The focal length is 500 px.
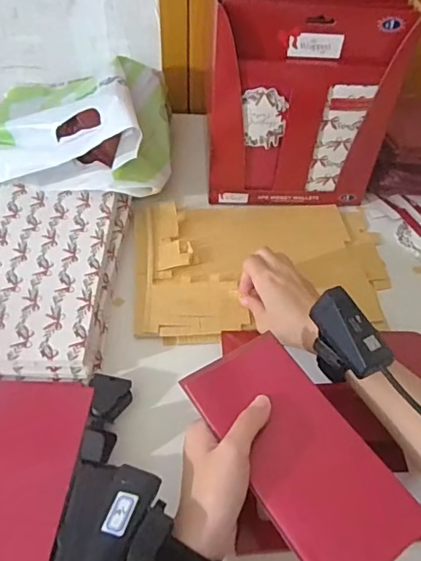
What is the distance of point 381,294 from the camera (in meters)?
0.546

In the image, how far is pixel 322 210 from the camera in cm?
63.2

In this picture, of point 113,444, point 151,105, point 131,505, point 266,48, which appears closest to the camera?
point 131,505

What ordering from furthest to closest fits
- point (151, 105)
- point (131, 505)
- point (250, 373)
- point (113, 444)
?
point (151, 105), point (113, 444), point (250, 373), point (131, 505)

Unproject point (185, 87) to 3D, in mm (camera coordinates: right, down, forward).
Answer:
(-37, -297, 771)

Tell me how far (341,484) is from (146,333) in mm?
241

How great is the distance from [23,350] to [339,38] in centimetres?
43.1

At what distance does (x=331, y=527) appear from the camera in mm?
324

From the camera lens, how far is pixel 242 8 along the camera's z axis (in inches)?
18.84

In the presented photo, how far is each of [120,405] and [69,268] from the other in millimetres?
159

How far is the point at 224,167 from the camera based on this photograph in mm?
596

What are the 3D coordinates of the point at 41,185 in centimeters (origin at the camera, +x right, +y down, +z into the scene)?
(-20.1, -11.3, 60.2)

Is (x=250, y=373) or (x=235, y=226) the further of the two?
(x=235, y=226)

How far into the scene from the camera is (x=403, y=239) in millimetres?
609

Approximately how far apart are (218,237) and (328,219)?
14.4 centimetres

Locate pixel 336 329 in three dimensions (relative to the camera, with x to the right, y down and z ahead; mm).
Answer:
(99, 39, 383)

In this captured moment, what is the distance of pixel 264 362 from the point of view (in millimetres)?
391

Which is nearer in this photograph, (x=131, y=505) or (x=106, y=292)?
(x=131, y=505)

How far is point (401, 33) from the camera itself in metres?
0.488

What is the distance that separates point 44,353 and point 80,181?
230mm

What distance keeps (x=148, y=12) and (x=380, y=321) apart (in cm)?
53.3

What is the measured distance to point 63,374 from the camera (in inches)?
18.22

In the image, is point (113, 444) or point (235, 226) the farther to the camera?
point (235, 226)
